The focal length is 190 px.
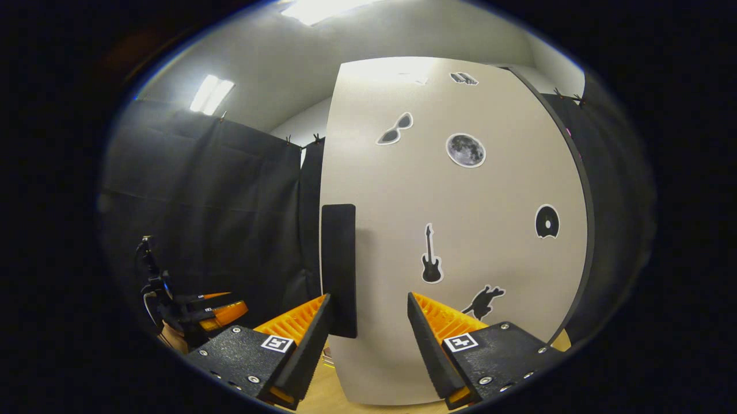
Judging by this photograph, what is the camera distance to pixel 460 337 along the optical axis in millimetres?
63

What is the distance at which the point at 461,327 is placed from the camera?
7.9cm
